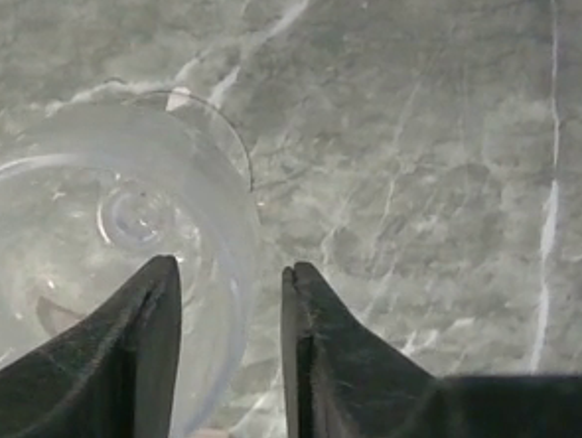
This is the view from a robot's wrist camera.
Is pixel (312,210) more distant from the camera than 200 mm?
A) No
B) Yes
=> B) Yes
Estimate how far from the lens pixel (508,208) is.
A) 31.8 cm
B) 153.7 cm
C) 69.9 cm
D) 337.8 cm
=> A) 31.8 cm
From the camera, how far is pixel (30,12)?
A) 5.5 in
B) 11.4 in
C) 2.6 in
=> B) 11.4 in
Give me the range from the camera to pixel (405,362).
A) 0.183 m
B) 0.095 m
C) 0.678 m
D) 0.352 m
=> B) 0.095 m
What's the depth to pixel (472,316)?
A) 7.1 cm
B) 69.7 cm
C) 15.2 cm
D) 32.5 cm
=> D) 32.5 cm
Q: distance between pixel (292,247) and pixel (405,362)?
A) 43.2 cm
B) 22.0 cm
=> B) 22.0 cm
